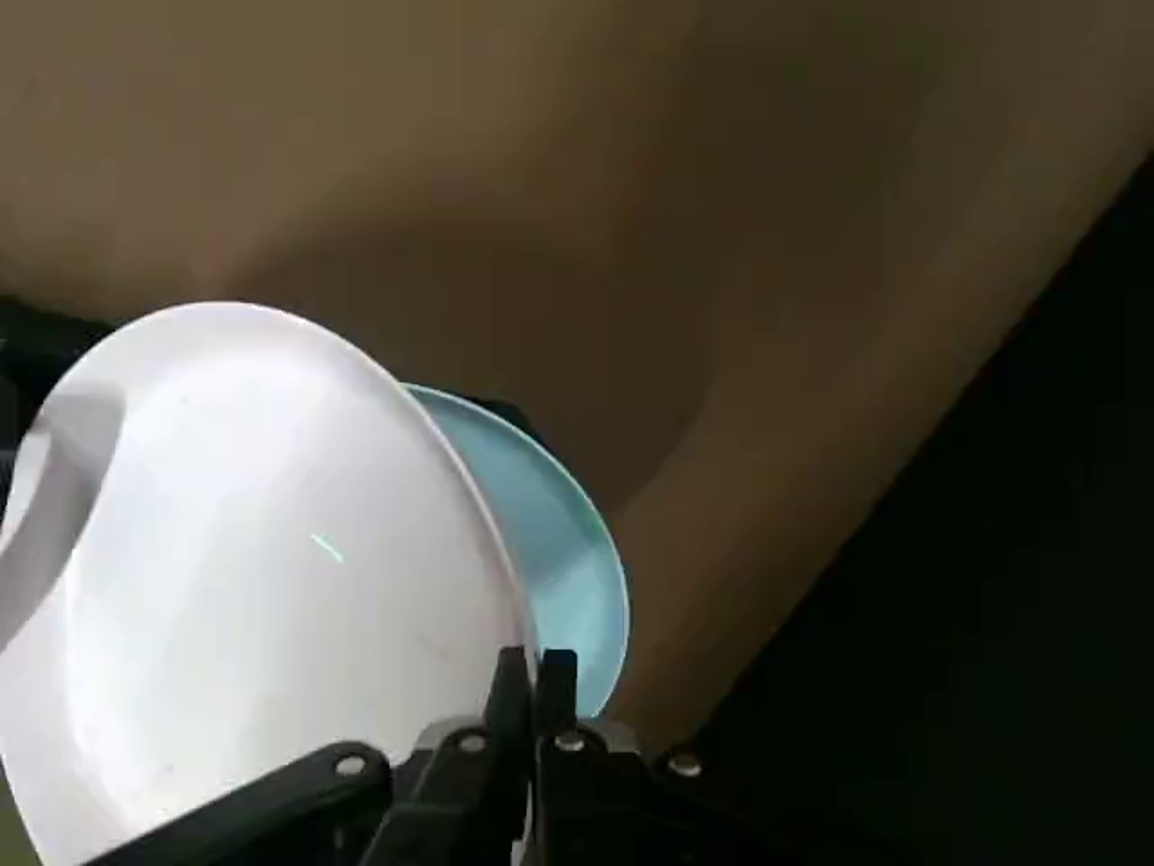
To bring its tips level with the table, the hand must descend 17.7 cm.
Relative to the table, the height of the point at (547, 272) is 0.0 cm.
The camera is 25.5 cm above the table.
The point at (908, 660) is 10.7 cm above the table.
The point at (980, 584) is 10.9 cm above the table.
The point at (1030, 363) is 3.1 cm above the table.
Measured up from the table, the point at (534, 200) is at 0.0 cm.
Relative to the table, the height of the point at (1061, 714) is 20.2 cm.
